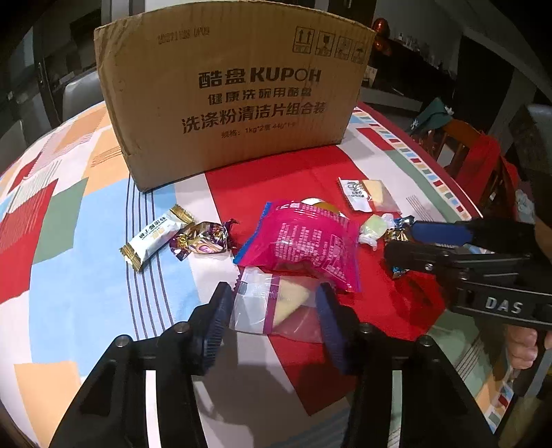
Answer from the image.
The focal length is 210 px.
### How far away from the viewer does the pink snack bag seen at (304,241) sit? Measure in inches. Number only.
4.7

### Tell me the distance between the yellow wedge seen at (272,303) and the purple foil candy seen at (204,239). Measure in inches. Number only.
2.2

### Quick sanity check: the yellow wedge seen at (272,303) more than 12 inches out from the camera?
No

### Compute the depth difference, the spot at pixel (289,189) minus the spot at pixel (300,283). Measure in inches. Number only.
2.3

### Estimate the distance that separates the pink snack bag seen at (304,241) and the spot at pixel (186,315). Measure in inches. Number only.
3.3

